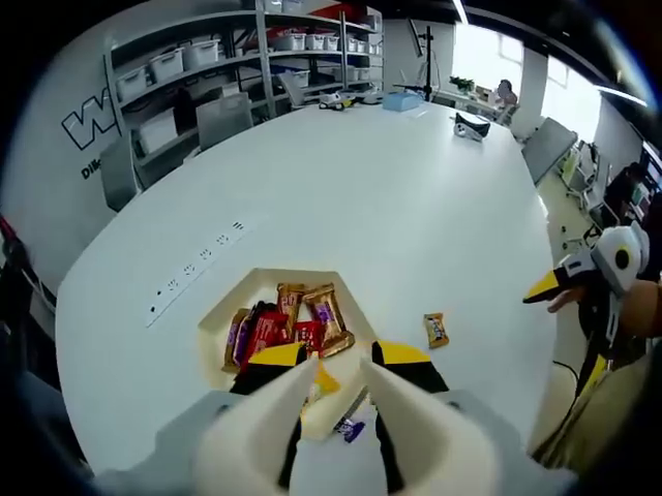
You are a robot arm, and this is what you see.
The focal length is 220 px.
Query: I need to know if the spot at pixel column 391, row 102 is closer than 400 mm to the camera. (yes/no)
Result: no
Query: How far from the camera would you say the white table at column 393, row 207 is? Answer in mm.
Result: 399 mm
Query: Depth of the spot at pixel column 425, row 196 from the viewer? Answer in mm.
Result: 421 mm
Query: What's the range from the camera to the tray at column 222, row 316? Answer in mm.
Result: 241 mm
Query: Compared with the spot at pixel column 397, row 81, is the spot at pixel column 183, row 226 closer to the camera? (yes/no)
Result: yes
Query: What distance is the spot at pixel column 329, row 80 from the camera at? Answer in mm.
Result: 2719 mm
